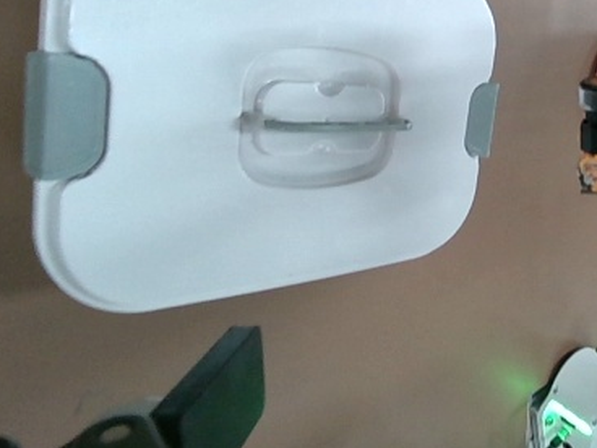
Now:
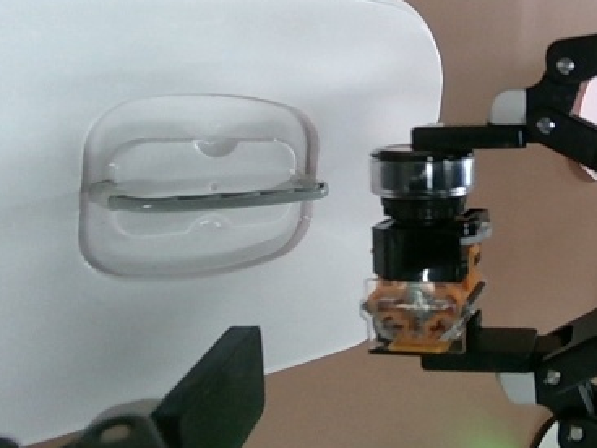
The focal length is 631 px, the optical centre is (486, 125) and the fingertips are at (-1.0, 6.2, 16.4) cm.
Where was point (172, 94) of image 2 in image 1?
[300, 47]
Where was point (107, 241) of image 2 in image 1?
[254, 156]
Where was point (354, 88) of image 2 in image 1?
[428, 46]
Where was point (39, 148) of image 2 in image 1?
[214, 84]
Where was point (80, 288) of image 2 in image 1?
[238, 190]
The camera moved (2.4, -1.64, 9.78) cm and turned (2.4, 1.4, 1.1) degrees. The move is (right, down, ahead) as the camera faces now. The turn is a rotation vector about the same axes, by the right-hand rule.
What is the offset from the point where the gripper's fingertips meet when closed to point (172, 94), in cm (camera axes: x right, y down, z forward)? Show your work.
In image 1: (300, 47)
Lens distortion: small
With the camera's turn undone = (300, 47) rotated by (-2.4, -1.4, -1.1) degrees = (283, 77)
Parallax in x = 283 - 172 = 111 px
Pixels from centre = 283 - 486 = -203 px
Depth = (focal length * move right - pixels from centre * move ahead) / parallax = (631 * 2.4 - (-203) * 9.78) / 111 = (1514.4 - (-1985.34)) / 111 = 3499.74 / 111 = 31.5 cm
Right of the camera = (x - centre x) * depth / focal length = (172 - 486) * 31.5 / 631 = -15.7 cm
Down from the camera = (y - centre y) * depth / focal length = (94 - 125) * 31.5 / 631 = -1.5 cm
From the fingertips = (right, down, depth) - fingertips = (-15.7, -1.5, 31.5) - (-1.0, 6.2, 16.4) = (-14.7, -7.7, 15.1) cm
Between the fingers? no
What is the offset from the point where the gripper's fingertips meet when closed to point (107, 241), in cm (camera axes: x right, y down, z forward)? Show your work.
In image 1: (254, 156)
Lens distortion: small
With the camera's turn undone = (254, 156) rotated by (-2.4, -1.4, -1.1) degrees = (236, 188)
Parallax in x = 236 - 107 = 129 px
Pixels from centre = 236 - 486 = -250 px
Depth = (focal length * move right - pixels from centre * move ahead) / parallax = (631 * 2.4 - (-250) * 9.78) / 129 = (1514.4 - (-2445)) / 129 = 3959.4 / 129 = 30.7 cm
Right of the camera ≈ -18.7 cm
Down from the camera ≈ 5.7 cm
From the fingertips = (right, down, depth) - fingertips = (-18.7, 5.7, 30.7) - (-1.0, 6.2, 16.4) = (-17.7, -0.5, 14.3) cm
Between the fingers? no
